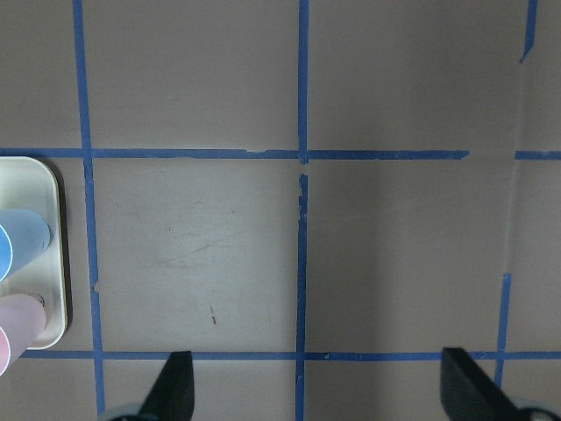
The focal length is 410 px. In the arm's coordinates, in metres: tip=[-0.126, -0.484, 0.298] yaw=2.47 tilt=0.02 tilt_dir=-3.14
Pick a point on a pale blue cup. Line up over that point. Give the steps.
Pale blue cup: at (25, 237)
Going straight down, the gripper lands at: (291, 235)
Offset right in the image ≈ -0.269 m
Offset up in the image ≈ 0.014 m
Image right, in the arm's axes = (cos(yaw), sin(yaw)) = (cos(2.47), sin(2.47)) = (-0.783, 0.622)
Image up, in the arm's axes = (-sin(yaw), cos(yaw)) = (-0.622, -0.783)
Move = offset right · image right + offset up · image up = -0.269 · (-0.783, 0.622) + 0.014 · (-0.622, -0.783) = (0.202, -0.178) m
Target = tip + move = (-0.126, -0.484) + (0.202, -0.178) = (0.076, -0.662) m
Length of the move = √(0.202² + (-0.178)²) = 0.269 m
Lined up before moving (within 0.02 m)? 0.269 ≥ 0.02, so no
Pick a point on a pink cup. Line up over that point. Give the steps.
Pink cup: at (18, 320)
Going straight down, the gripper lands at: (291, 235)
Offset right in the image ≈ -0.288 m
Offset up in the image ≈ -0.075 m
Image right, in the arm's axes = (cos(yaw), sin(yaw)) = (cos(2.47), sin(2.47)) = (-0.783, 0.622)
Image up, in the arm's axes = (-sin(yaw), cos(yaw)) = (-0.622, -0.783)
Move = offset right · image right + offset up · image up = -0.288 · (-0.783, 0.622) + (-0.075) · (-0.622, -0.783) = (0.272, -0.120) m
Target = tip + move = (-0.126, -0.484) + (0.272, -0.120) = (0.146, -0.604) m
Length of the move = √(0.272² + (-0.120)²) = 0.297 m
Lined up before moving (within 0.02 m)? 0.297 ≥ 0.02, so no
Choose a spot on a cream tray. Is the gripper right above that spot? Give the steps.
Cream tray: at (53, 263)
Going straight down, the gripper lands at: (291, 235)
Offset right in the image ≈ -0.273 m
Offset up in the image ≈ -0.026 m
Image right, in the arm's axes = (cos(yaw), sin(yaw)) = (cos(2.47), sin(2.47)) = (-0.783, 0.622)
Image up, in the arm's axes = (-sin(yaw), cos(yaw)) = (-0.622, -0.783)
Move = offset right · image right + offset up · image up = -0.273 · (-0.783, 0.622) + (-0.026) · (-0.622, -0.783) = (0.230, -0.149) m
Target = tip + move = (-0.126, -0.484) + (0.230, -0.149) = (0.104, -0.633) m
Length of the move = √(0.230² + (-0.149)²) = 0.274 m
Lined up (within 0.02 m)? 0.274 ≥ 0.02, so no
